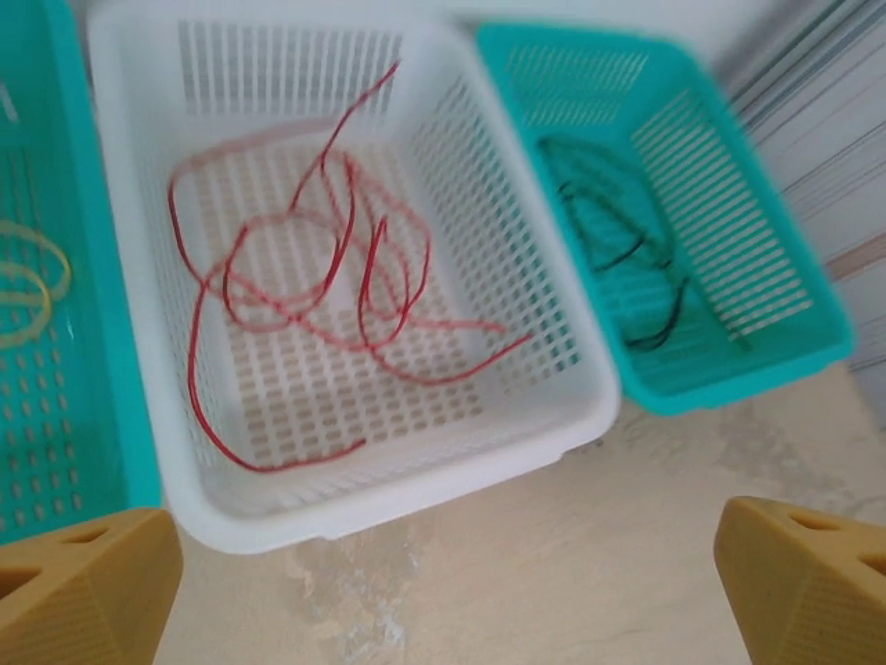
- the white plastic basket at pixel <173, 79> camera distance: 37.9 cm
